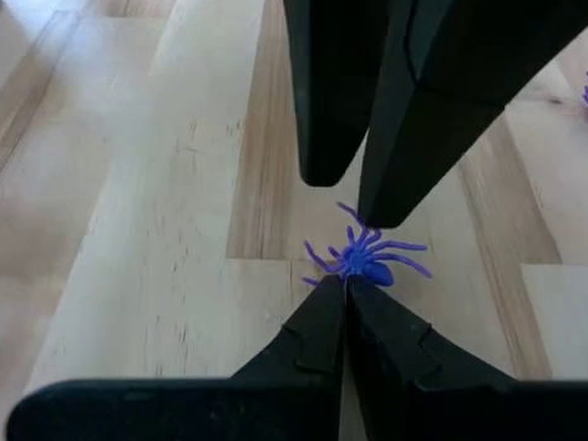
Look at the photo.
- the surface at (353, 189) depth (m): 0.133
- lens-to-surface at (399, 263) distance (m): 0.117
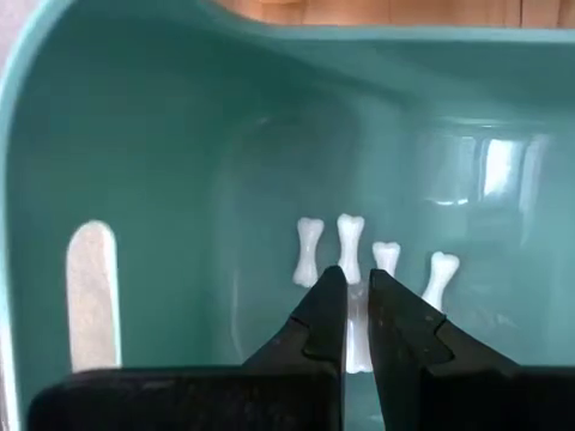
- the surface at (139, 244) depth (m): 0.108
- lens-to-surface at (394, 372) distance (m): 0.070
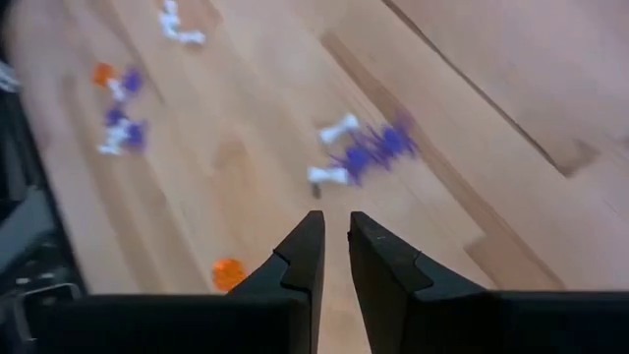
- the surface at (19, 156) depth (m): 0.359
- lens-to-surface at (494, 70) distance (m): 0.163
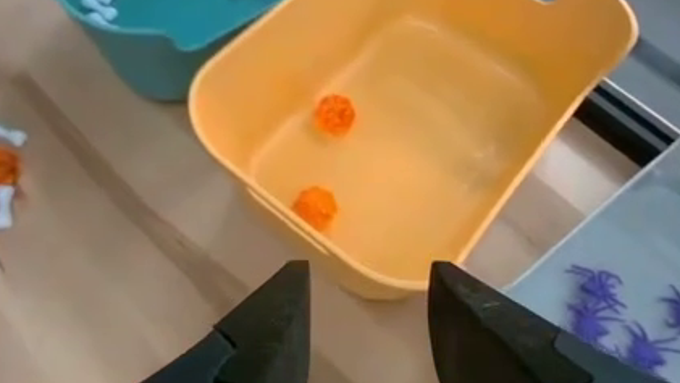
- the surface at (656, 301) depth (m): 0.278
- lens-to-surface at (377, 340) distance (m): 0.264
